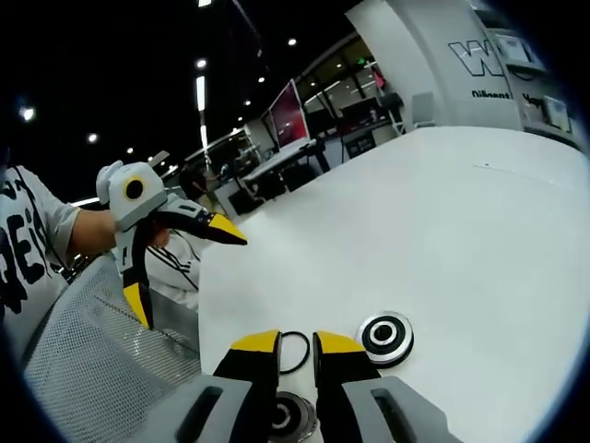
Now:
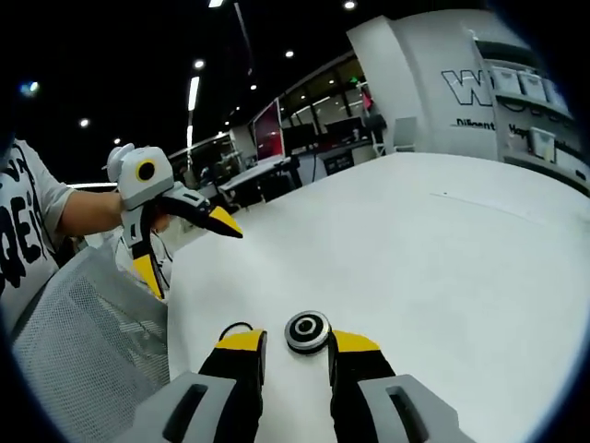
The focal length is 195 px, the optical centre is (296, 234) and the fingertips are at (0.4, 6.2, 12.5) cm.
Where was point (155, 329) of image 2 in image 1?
[180, 336]
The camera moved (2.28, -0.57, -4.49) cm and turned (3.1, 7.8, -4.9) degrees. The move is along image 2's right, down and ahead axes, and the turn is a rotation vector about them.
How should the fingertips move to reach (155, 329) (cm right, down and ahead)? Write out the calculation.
Same point in image 1: (180, 336)
Lens distortion: too large to triangulate
Depth by eye ~ 21.2 cm
Right of the camera ~ -21.4 cm
Down from the camera ~ 14.2 cm
Offset = (right, down, depth) - fingertips = (-21.4, 14.2, 21.2) - (0.4, 6.2, 12.5) = (-21.8, 8.0, 8.7) cm
Between the fingers? no
